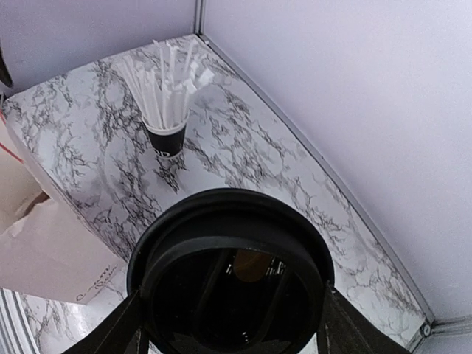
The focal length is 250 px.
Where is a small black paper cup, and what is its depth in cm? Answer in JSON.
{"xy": [166, 140], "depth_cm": 45.9}
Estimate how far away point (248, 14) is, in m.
0.603
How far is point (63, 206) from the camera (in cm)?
19.8
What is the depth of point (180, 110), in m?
0.384
